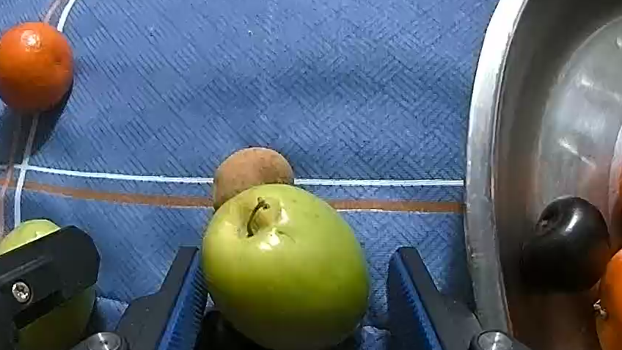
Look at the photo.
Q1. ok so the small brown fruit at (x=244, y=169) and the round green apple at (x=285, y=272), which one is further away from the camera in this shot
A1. The small brown fruit

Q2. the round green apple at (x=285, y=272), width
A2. 36 mm

